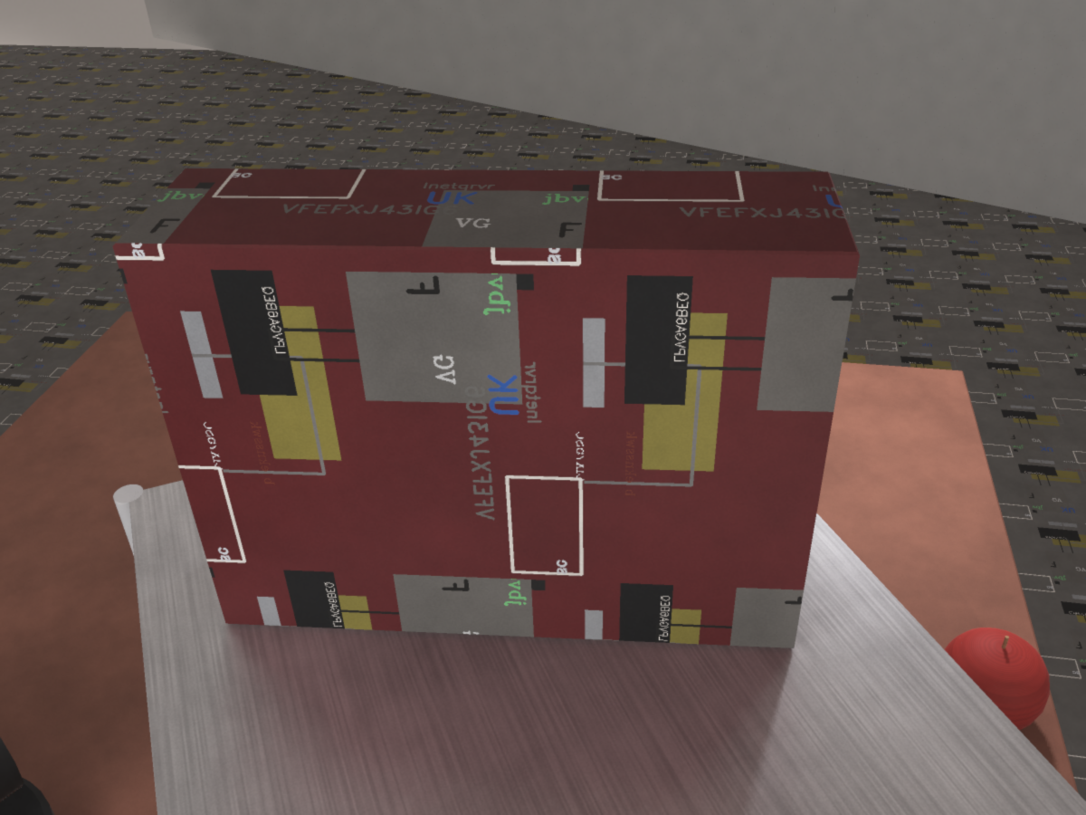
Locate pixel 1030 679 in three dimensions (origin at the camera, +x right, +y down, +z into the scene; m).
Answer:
(0.321, 0.179, 0.674)

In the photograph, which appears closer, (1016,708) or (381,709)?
(381,709)

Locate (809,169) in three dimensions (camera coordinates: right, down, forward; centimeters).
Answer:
(90.8, -80.9, 348.4)

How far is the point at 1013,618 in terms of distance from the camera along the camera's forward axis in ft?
2.602

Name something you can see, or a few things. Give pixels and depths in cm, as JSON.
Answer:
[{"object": "box", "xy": [500, 394], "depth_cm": 34.5}]

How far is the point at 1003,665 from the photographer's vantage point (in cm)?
67.7

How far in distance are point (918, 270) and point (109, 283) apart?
2311mm

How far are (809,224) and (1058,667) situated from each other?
66.45 inches

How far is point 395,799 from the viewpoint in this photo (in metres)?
0.356

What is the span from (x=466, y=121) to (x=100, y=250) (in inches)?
58.28

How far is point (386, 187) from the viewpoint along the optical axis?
1.161 ft

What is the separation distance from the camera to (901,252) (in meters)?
2.974

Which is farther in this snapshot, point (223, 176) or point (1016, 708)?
point (1016, 708)

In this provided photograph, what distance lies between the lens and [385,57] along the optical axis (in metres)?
4.291

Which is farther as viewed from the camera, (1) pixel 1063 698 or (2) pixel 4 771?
(1) pixel 1063 698

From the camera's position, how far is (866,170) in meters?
3.385

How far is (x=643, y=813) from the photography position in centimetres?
34.9

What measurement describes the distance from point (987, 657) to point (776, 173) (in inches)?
18.27
